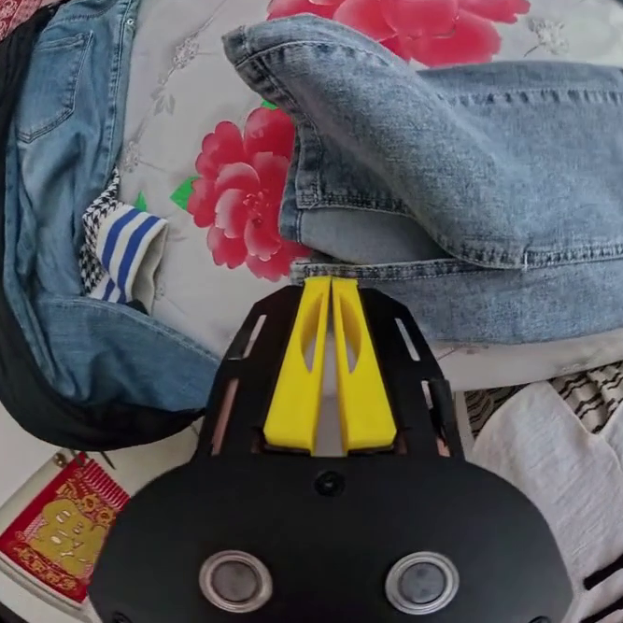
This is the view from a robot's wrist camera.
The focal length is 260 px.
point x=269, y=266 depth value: 0.194 metres.
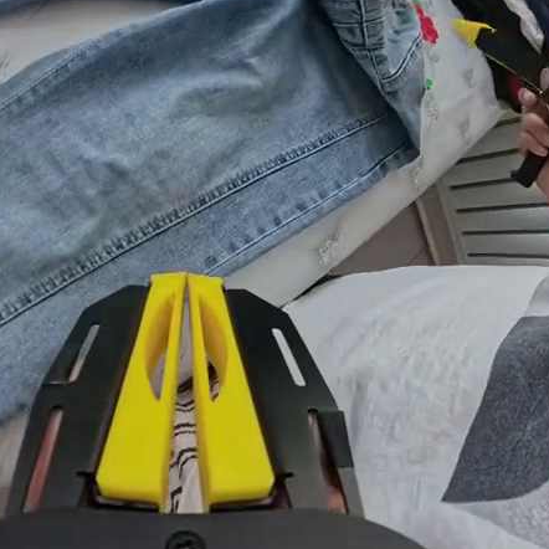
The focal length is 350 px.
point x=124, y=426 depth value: 0.065 metres.
